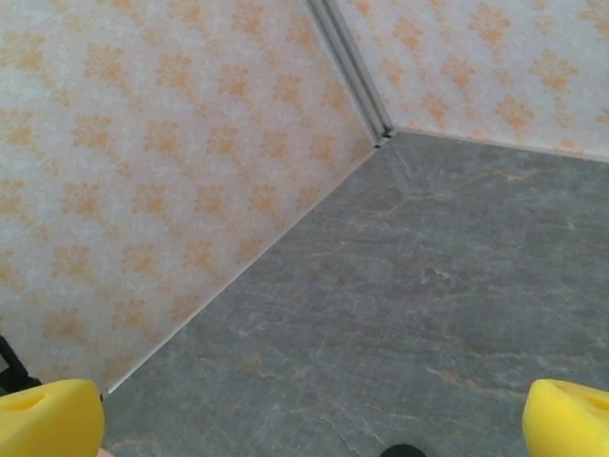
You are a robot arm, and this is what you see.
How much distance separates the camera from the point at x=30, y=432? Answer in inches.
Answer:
about 2.9 inches
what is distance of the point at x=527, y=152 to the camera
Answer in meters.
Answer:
about 0.603 meters
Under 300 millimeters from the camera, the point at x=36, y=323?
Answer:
no
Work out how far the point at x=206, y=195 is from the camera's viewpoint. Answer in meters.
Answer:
about 0.760 meters
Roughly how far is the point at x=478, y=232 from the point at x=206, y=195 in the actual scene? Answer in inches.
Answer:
about 16.6 inches
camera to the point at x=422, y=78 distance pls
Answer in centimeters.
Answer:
about 71.7 centimeters
